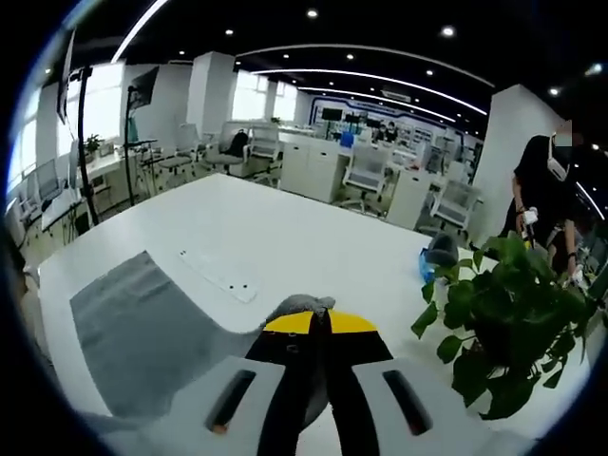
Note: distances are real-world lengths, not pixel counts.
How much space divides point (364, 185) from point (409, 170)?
67.7 centimetres

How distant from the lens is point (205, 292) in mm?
396

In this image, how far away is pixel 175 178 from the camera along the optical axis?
9.394 feet

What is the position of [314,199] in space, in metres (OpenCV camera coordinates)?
(0.027, -0.321, 2.907)

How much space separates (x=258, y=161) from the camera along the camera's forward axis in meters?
3.434

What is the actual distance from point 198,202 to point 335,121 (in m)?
5.833

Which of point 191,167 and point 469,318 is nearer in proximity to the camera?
point 469,318

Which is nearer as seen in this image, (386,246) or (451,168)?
(386,246)

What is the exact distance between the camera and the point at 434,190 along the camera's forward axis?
2.413 metres

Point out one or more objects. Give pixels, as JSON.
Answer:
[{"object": "grey towel", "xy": [142, 332]}, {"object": "potted plant", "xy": [513, 323]}]

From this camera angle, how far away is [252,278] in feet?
1.530

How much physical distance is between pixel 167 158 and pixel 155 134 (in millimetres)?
1708

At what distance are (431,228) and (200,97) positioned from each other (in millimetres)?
5114

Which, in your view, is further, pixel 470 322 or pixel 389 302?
pixel 389 302

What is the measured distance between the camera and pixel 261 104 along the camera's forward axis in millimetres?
5522

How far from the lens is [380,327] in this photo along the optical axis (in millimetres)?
386

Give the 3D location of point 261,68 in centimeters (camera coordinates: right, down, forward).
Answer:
(-156.9, -465.2, 464.9)

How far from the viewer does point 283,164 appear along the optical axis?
2.917 meters
